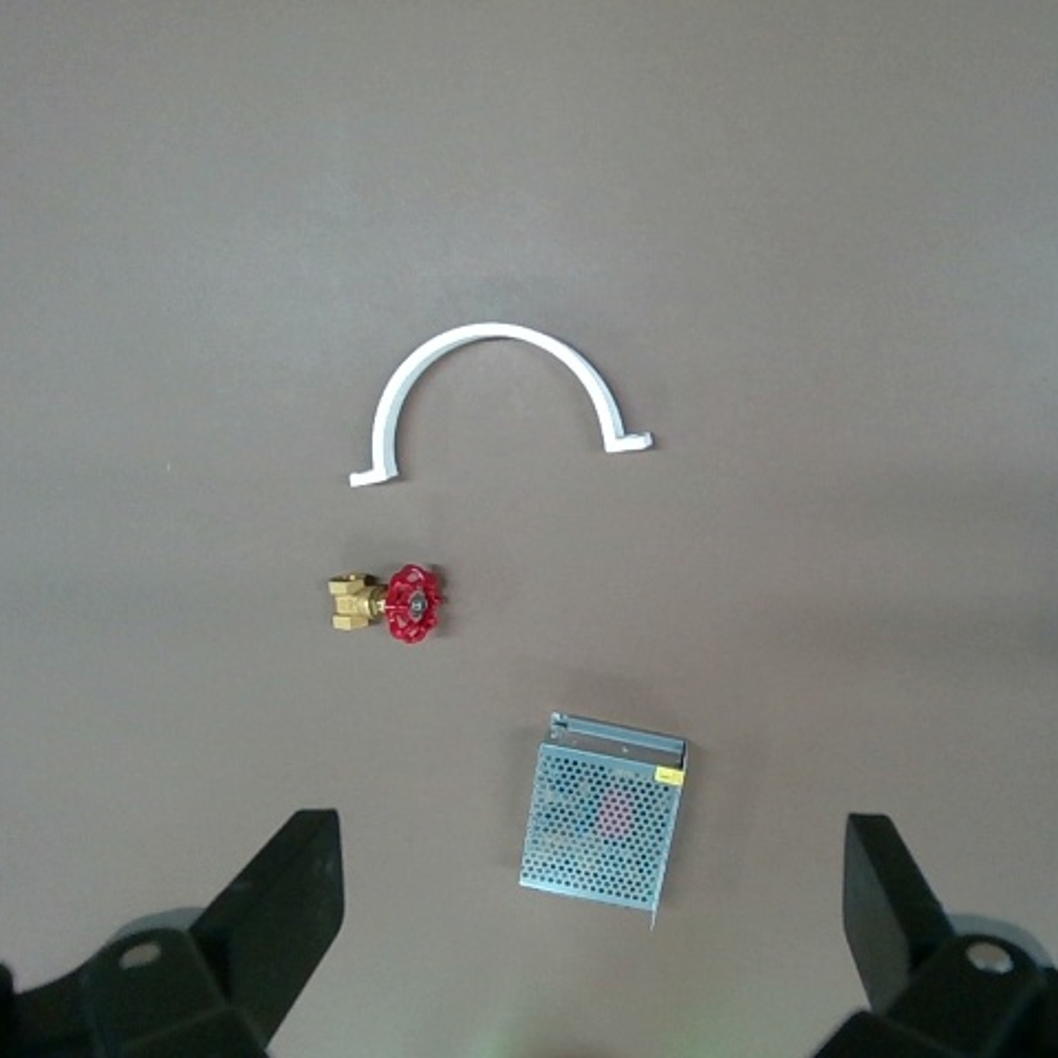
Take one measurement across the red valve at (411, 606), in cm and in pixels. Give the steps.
True size ~ 4.9 cm
Edges: (401, 641), (423, 569)
Size in the image = sqrt((423 - 401)**2 + (641 - 569)**2) = 75 px
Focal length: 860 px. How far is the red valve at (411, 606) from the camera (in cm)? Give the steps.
Depth = focal length * true size / size in the image = 860 * 4.9 / 75 = 56.2 cm
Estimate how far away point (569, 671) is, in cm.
59.9
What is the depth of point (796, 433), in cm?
55.5
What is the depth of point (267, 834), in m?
0.64
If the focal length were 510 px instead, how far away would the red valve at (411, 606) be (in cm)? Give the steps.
Depth = focal length * true size / size in the image = 510 * 4.9 / 75 = 33.3 cm
